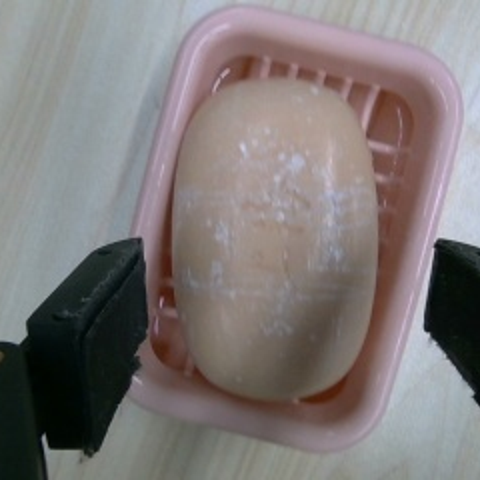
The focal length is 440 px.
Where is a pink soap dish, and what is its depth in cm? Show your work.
Pixel: (431, 121)
Endpoints: (234, 431), (335, 27)
Apparent size = sqrt((335 - 234)**2 + (431 - 27)**2) = 416 px
True size ~ 12.1 cm
Distance from the camera = focal length * true size / apparent size = 440 * 12.1 / 416 = 12.8 cm
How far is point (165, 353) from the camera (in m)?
0.14
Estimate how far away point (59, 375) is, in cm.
6.7
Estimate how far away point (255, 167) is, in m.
0.11
